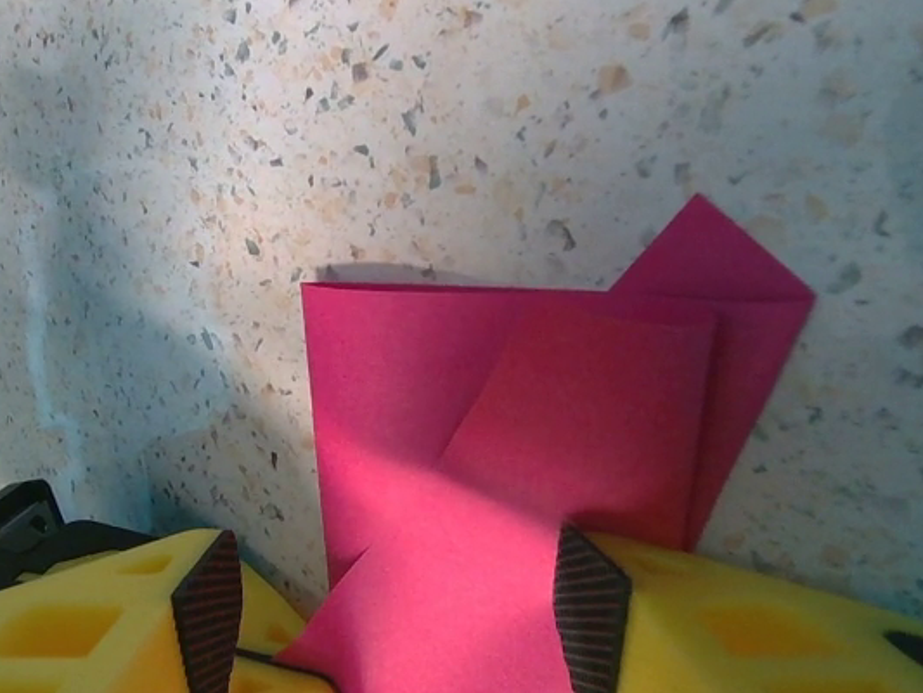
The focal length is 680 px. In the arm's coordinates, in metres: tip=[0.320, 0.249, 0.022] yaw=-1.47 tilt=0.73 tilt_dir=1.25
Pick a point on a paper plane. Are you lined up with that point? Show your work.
Paper plane: pixel (529, 392)
Going straight down, the gripper lands at: (459, 525)
Gap right in the picture ≈ 0.012 m
Gap up in the picture ≈ 0.024 m
Picture right, in the arm's axes = (cos(yaw), sin(yaw)) = (cos(-1.47), sin(-1.47)) = (0.101, -0.995)
Picture up, in the arm's axes = (-sin(yaw), cos(yaw)) = (0.995, 0.101)
Move = gap right × picture right + gap up × picture up = 0.012 × (0.101, -0.995) + 0.024 × (0.995, 0.101) = (0.025, -0.010) m
Target = tip + move = (0.320, 0.249) + (0.025, -0.010) = (0.345, 0.239) m
Distance to move = √(0.025² + (-0.010)²) = 0.027 m
Lined up (within 0.02 m)? 0.027 ≥ 0.02, so no
